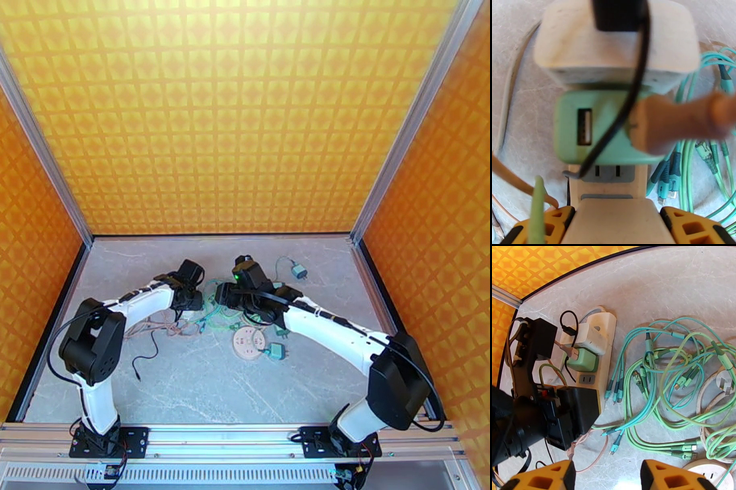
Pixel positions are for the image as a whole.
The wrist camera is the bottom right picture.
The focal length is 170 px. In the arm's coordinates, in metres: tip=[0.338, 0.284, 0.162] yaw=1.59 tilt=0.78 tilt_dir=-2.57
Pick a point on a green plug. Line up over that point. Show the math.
Green plug: pixel (584, 360)
Spot straight below the gripper: (661, 426)
Gap right in the image ≈ -0.110 m
Gap up in the image ≈ 0.103 m
Image right, in the arm's axes = (cos(yaw), sin(yaw)) = (cos(1.59), sin(1.59)) = (-0.019, 1.000)
Image up, in the arm's axes = (-sin(yaw), cos(yaw)) = (-1.000, -0.019)
Move = gap right · image right + gap up · image up = -0.110 · (-0.019, 1.000) + 0.103 · (-1.000, -0.019) = (-0.101, -0.112) m
Goal = tip + move = (0.338, 0.284) + (-0.101, -0.112) = (0.237, 0.172) m
Length of the move = √((-0.101)² + (-0.112)²) = 0.151 m
Lined up before moving (within 0.02 m)? 0.151 ≥ 0.02, so no
